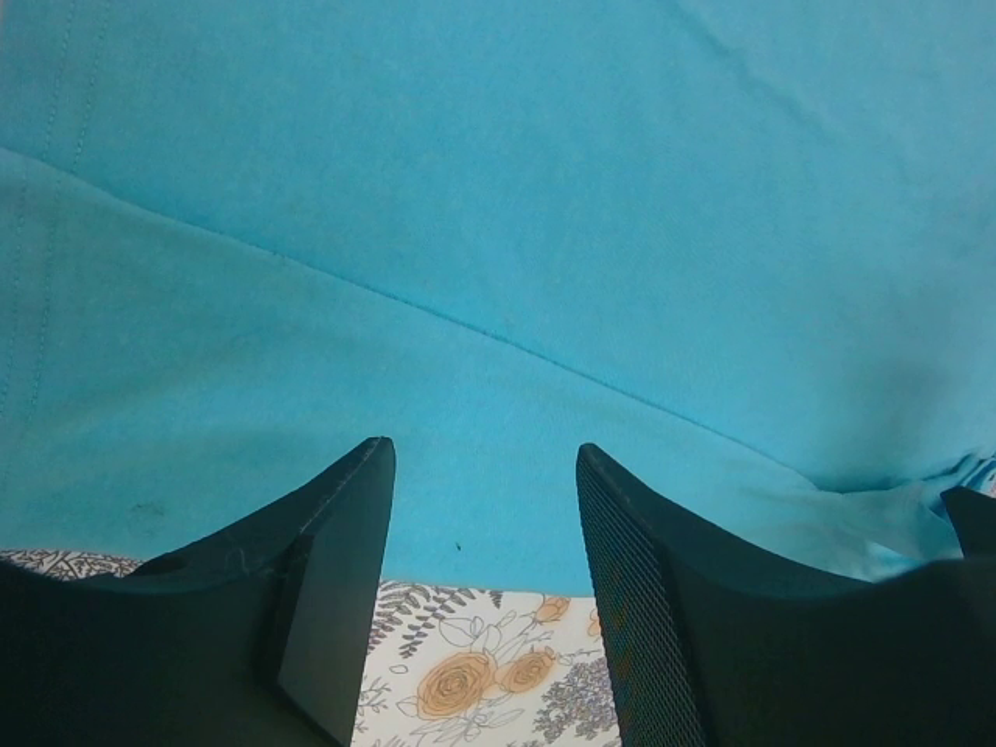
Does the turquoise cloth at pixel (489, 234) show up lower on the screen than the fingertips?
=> no
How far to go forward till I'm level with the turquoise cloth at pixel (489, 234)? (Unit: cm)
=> around 8.1 cm
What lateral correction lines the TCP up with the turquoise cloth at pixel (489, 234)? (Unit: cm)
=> 0.2 cm right
